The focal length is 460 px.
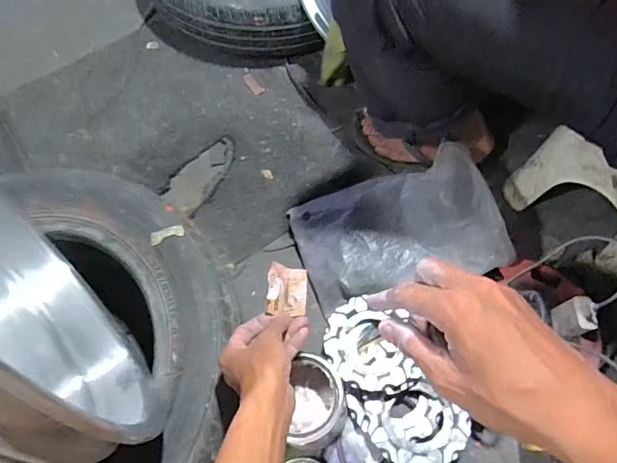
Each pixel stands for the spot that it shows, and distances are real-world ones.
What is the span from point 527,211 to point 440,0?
44.4 centimetres

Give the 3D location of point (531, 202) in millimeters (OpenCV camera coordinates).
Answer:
(366, -47, 754)

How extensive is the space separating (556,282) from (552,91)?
29.2 cm

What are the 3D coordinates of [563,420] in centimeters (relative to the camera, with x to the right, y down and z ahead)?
(13.2, 9.8, 23.7)

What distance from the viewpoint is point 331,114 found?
0.887m

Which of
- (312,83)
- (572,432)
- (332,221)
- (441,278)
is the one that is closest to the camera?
(572,432)

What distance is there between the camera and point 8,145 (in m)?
0.864

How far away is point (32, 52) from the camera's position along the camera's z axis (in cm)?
99.7

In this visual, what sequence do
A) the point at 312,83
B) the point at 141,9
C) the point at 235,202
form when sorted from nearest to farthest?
1. the point at 235,202
2. the point at 312,83
3. the point at 141,9

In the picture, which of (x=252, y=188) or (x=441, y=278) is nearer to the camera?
(x=441, y=278)

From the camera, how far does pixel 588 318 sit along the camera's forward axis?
0.550m

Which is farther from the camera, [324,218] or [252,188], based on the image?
[252,188]

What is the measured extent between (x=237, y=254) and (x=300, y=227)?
0.373 feet

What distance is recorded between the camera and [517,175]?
30.79 inches

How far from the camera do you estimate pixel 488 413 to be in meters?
0.261

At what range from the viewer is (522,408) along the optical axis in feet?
0.809

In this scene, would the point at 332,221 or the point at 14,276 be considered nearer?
the point at 14,276

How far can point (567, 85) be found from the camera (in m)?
0.483

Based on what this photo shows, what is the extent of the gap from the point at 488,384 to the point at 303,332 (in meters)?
0.292

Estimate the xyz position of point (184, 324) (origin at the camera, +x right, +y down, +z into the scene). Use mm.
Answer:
(-150, 113, 555)

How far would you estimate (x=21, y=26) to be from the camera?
1.040m

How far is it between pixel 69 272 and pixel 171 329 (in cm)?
17.3

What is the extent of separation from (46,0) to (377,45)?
953 millimetres
